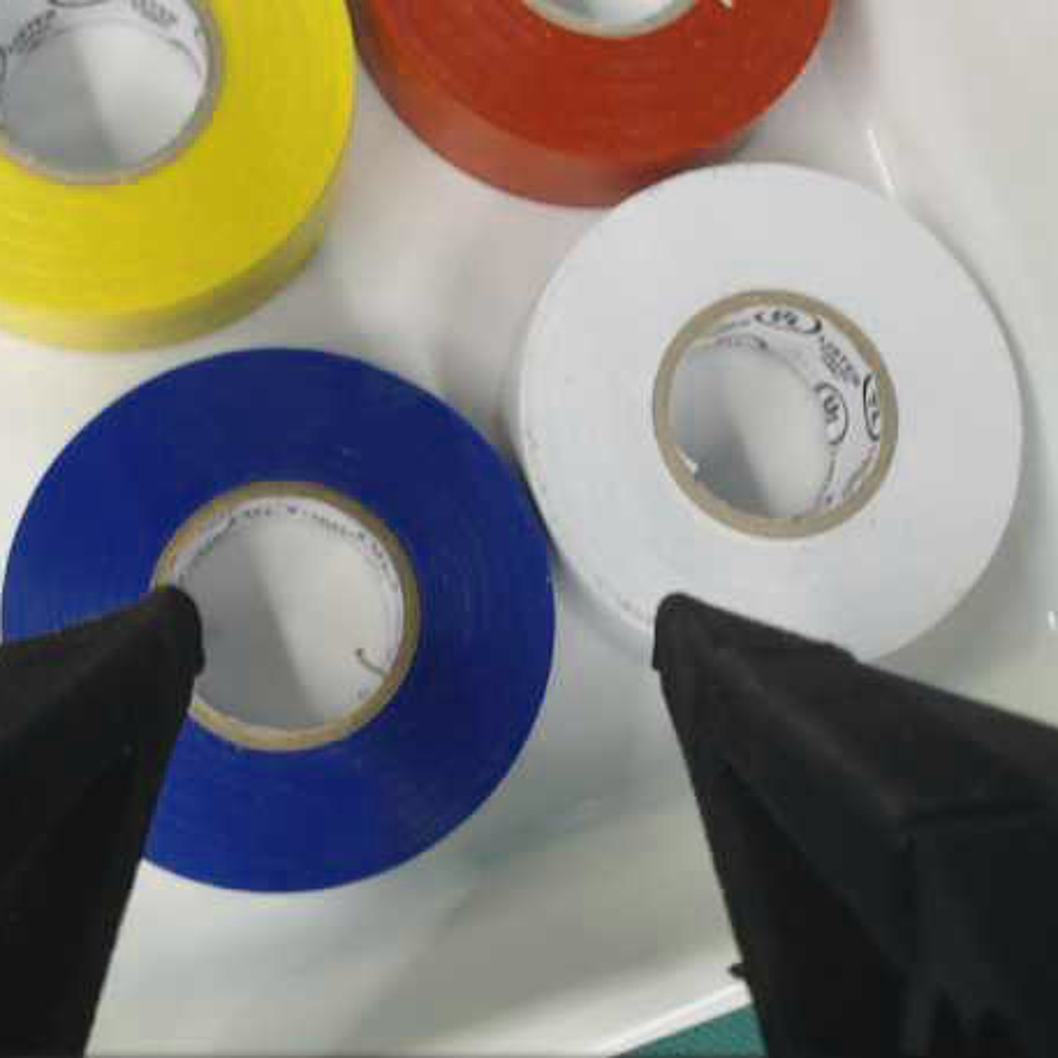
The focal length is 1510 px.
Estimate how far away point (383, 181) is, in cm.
23.6
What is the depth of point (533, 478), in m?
0.216
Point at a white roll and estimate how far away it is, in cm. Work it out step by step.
Location: (586, 420)
Opposite edges: (517, 396), (1023, 422)
Apparent span = sqrt((1023 - 517)^2 + (422 - 396)^2) = 507 px
Actual span: about 7.8 cm
Distance = focal length * actual span / apparent span = 1510 * 7.8 / 507 = 23.2 cm
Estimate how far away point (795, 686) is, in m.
0.119
